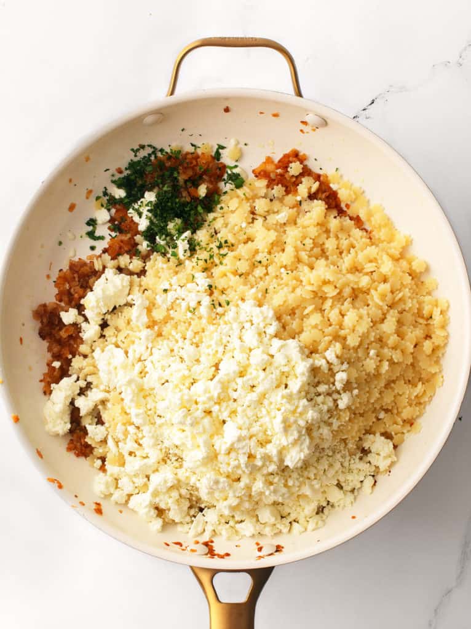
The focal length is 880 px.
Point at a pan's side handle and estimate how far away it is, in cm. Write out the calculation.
Location: (236, 45)
Edges: (178, 54), (291, 54)
Span in pixels = 291 - 178 = 113 px
Actual span ≈ 7.3 cm
Depth = focal length × actual span / span in pixels = 880 × 7.3 / 113 = 56.8 cm
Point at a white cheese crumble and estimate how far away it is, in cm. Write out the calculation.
Location: (211, 412)
Edges: (71, 319), (350, 502)
Span in pixels = √((350 - 71)² + (502 - 319)²) = 334 px
Actual span ≈ 21.2 cm
Depth = focal length × actual span / span in pixels = 880 × 21.2 / 334 = 55.9 cm
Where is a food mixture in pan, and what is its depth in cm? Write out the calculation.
Location: (238, 343)
Edges: (50, 362), (446, 324)
Span in pixels = √((446 - 50)² + (362 - 324)²) = 398 px
Actual span ≈ 25.7 cm
Depth = focal length × actual span / span in pixels = 880 × 25.7 / 398 = 56.8 cm
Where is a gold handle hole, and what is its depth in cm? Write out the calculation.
Location: (232, 586)
Edges: (213, 585), (252, 586)
Span in pixels = √((252 - 213)² + (586 - 585)²) = 39 px
Actual span ≈ 2.8 cm
Depth = focal length × actual span / span in pixels = 880 × 2.8 / 39 = 63.2 cm
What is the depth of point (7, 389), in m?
0.573
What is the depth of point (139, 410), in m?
0.561
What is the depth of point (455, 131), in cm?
63.5
